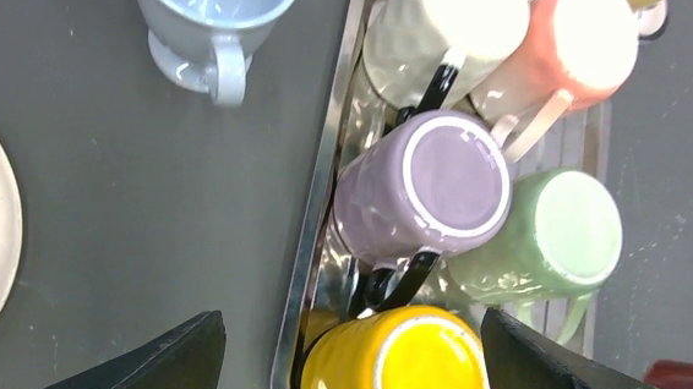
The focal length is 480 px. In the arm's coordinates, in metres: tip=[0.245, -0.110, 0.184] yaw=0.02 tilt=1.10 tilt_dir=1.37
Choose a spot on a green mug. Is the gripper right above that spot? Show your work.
Green mug: pixel (555, 248)
Going straight down, the gripper lands at: (251, 337)
Offset right in the picture ≈ 0.161 m
Offset up in the picture ≈ 0.051 m
Picture right, in the arm's axes = (cos(yaw), sin(yaw)) = (cos(0.02), sin(0.02)) = (1.000, 0.020)
Picture up, in the arm's axes = (-sin(yaw), cos(yaw)) = (-0.020, 1.000)
Move = offset right × picture right + offset up × picture up = 0.161 × (1.000, 0.020) + 0.051 × (-0.020, 1.000) = (0.160, 0.054) m
New position = tip + move = (0.245, -0.110) + (0.160, 0.054) = (0.405, -0.056) m
Length of the move = √(0.160² + 0.054²) = 0.169 m
Lined up (within 0.02 m)? 0.169 ≥ 0.02, so no
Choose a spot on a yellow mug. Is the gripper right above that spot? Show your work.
Yellow mug: pixel (394, 385)
Going straight down, the gripper lands at: (251, 337)
Offset right in the picture ≈ 0.054 m
Offset up in the picture ≈ -0.026 m
Picture right, in the arm's axes = (cos(yaw), sin(yaw)) = (cos(0.02), sin(0.02)) = (1.000, 0.020)
Picture up, in the arm's axes = (-sin(yaw), cos(yaw)) = (-0.020, 1.000)
Move = offset right × picture right + offset up × picture up = 0.054 × (1.000, 0.020) + (-0.026) × (-0.020, 1.000) = (0.055, -0.025) m
New position = tip + move = (0.245, -0.110) + (0.055, -0.025) = (0.300, -0.135) m
Length of the move = √(0.055² + (-0.025)²) = 0.060 m
Lined up (within 0.02 m)? 0.060 ≥ 0.02, so no
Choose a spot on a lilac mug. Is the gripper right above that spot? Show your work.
Lilac mug: pixel (424, 196)
Going straight down, the gripper lands at: (251, 337)
Offset right in the picture ≈ 0.073 m
Offset up in the picture ≈ 0.074 m
Picture right, in the arm's axes = (cos(yaw), sin(yaw)) = (cos(0.02), sin(0.02)) = (1.000, 0.020)
Picture up, in the arm's axes = (-sin(yaw), cos(yaw)) = (-0.020, 1.000)
Move = offset right × picture right + offset up × picture up = 0.073 × (1.000, 0.020) + 0.074 × (-0.020, 1.000) = (0.072, 0.075) m
New position = tip + move = (0.245, -0.110) + (0.072, 0.075) = (0.317, -0.035) m
Length of the move = √(0.072² + 0.075²) = 0.104 m
Lined up (within 0.02 m)? 0.104 ≥ 0.02, so no
